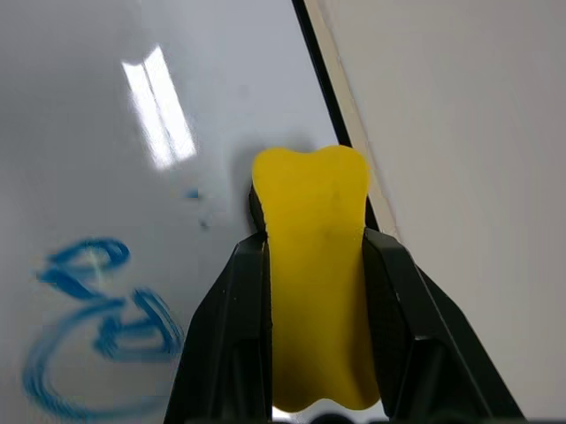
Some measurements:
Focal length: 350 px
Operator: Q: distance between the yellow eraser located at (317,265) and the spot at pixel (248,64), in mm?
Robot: approx. 70 mm
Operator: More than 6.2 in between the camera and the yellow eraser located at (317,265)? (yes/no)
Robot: no
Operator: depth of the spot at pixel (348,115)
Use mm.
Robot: approx. 124 mm
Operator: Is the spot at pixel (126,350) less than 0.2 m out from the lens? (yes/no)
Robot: yes
